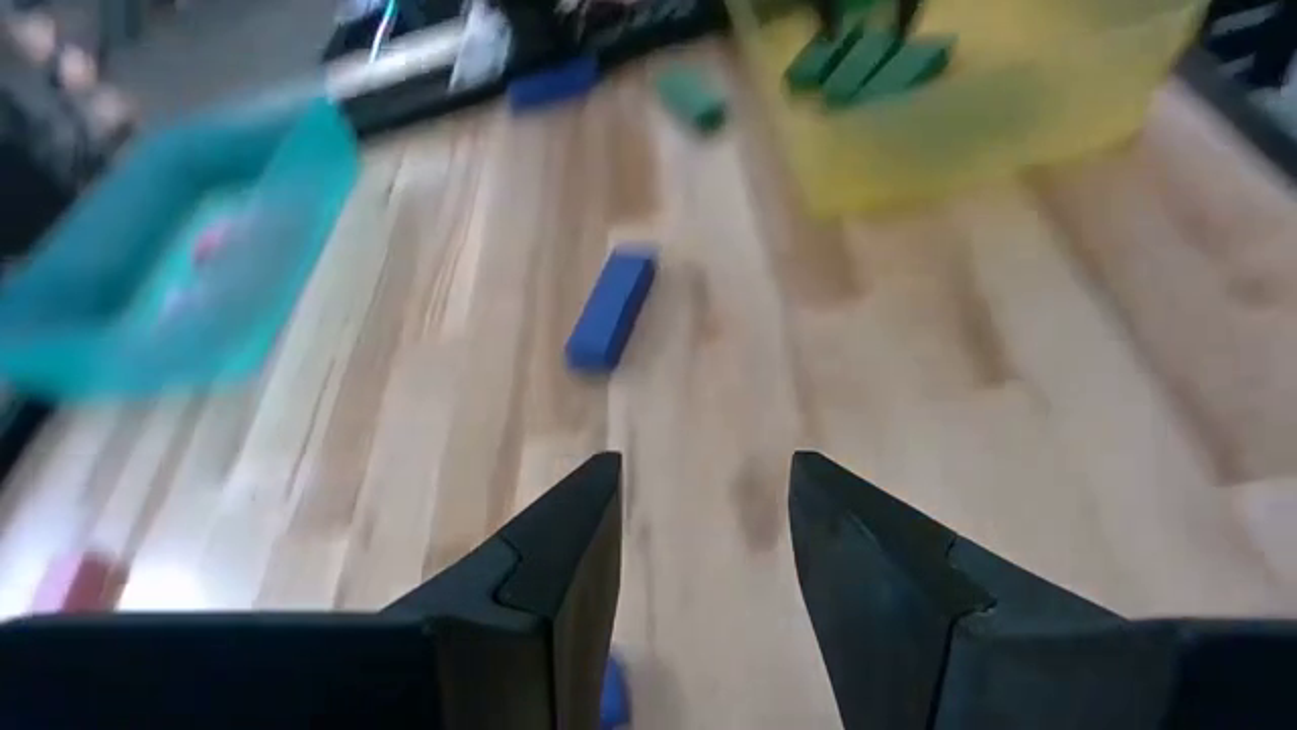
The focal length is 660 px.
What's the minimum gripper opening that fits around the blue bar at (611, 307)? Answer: approximately 2.9 centimeters
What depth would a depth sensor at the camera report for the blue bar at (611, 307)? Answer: approximately 33.8 centimeters
